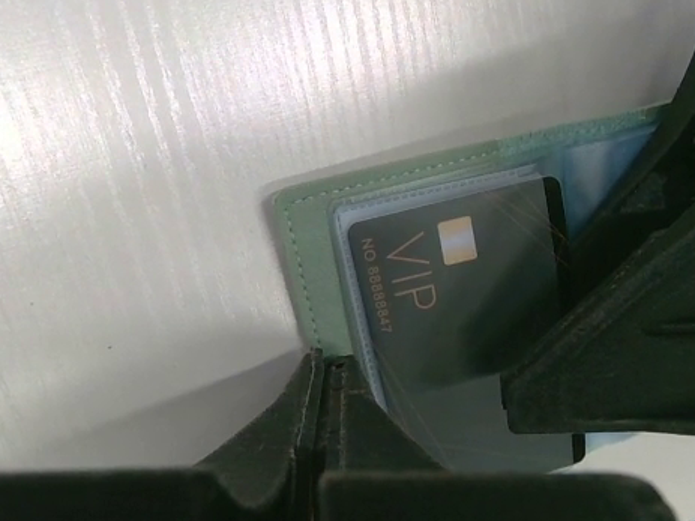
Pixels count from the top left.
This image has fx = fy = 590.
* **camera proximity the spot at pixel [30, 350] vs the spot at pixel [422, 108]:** The spot at pixel [30, 350].
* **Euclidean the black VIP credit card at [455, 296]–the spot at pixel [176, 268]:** 7 cm.
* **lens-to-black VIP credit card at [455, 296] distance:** 15 cm.
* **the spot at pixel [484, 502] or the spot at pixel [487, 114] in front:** The spot at pixel [484, 502].
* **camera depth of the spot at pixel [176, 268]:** 14 cm.
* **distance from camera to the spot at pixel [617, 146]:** 15 cm.
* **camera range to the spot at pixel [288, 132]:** 14 cm.
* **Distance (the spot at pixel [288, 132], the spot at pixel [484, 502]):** 12 cm.
